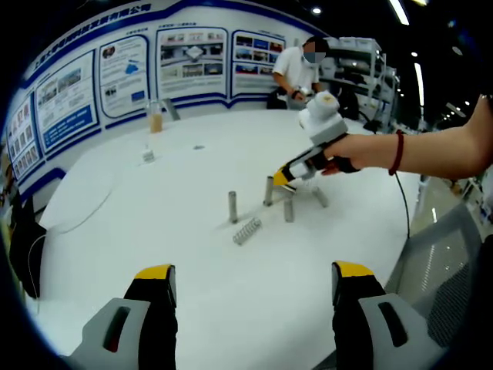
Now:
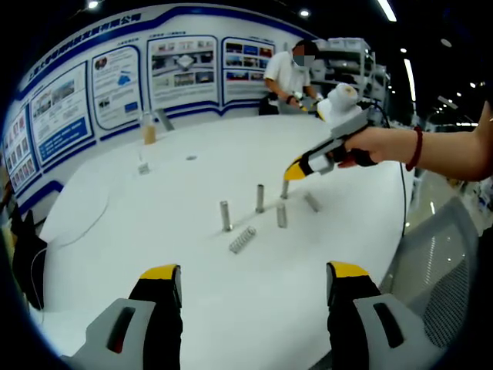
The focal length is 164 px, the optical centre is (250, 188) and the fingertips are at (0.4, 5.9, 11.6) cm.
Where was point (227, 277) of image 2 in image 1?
[230, 271]
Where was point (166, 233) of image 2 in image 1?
[168, 224]
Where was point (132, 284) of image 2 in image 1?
[128, 284]
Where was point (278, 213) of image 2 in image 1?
[285, 207]
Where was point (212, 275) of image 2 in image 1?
[215, 268]
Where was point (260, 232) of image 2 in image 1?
[266, 225]
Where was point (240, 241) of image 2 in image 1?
[245, 232]
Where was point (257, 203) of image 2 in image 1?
[265, 196]
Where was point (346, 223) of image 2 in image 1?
[352, 221]
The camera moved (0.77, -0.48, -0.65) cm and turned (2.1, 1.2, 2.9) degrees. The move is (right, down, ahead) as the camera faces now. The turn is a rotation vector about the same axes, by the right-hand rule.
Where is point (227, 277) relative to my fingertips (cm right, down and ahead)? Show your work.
In image 1: (230, 271)
Lens distortion: too large to triangulate
Depth by eye ≈ 20.1 cm
Right of the camera ≈ -3.2 cm
Down from the camera ≈ 12.3 cm
Offset = (right, down, depth) - fingertips = (-3.2, 12.3, 20.1) - (0.4, 5.9, 11.6) = (-3.6, 6.4, 8.5) cm
Is that point where the fingertips would close? no
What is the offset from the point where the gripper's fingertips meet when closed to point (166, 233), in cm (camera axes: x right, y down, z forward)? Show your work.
In image 1: (168, 224)
Lens distortion: too large to triangulate
Depth by eye ≈ 26.2 cm
Right of the camera ≈ -15.4 cm
Down from the camera ≈ 8.2 cm
Offset = (right, down, depth) - fingertips = (-15.4, 8.2, 26.2) - (0.4, 5.9, 11.6) = (-15.8, 2.3, 14.6) cm
Is that point where the fingertips would close? no
